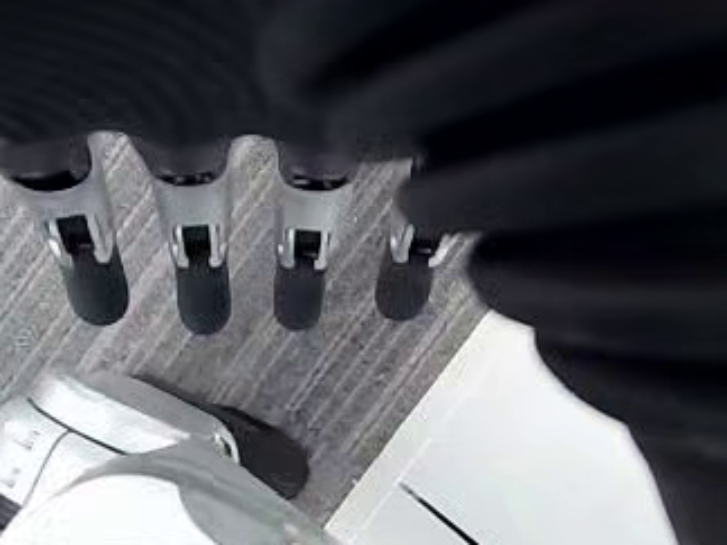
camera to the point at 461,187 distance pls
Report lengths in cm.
I'd estimate 7.4 centimeters.
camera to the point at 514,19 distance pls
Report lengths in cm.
It's roughly 5.9 centimeters from the lens.
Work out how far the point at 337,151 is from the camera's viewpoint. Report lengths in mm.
I'd estimate 84 millimeters.
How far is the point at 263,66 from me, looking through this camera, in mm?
The depth is 77 millimeters.
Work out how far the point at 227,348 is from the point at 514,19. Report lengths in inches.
approx 20.5 inches
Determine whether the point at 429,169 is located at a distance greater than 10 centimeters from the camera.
nope
